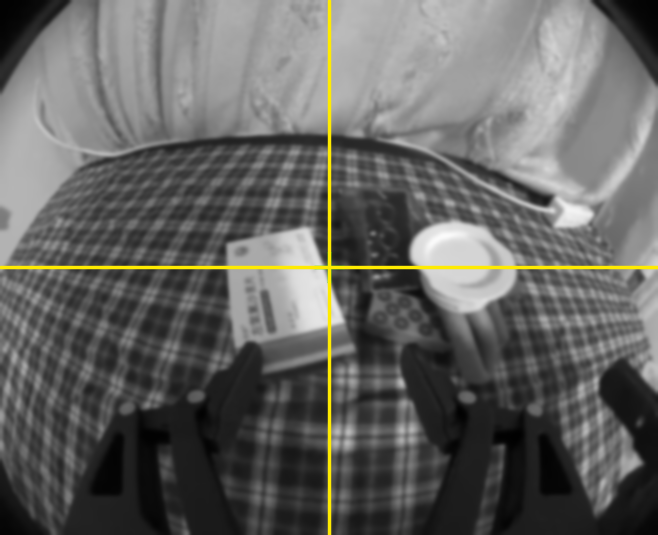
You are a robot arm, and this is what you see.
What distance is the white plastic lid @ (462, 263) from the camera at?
13 centimetres.
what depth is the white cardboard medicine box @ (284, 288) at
15 centimetres.
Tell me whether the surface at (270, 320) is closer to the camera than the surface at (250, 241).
Yep.
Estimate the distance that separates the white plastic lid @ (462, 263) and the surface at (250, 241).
14 centimetres.
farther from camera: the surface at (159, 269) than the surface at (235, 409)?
Yep.
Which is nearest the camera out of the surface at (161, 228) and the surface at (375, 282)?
The surface at (375, 282).
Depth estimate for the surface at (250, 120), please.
32 centimetres.
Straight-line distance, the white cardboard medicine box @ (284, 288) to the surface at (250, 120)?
32 centimetres.
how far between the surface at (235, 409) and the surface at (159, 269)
16 centimetres.
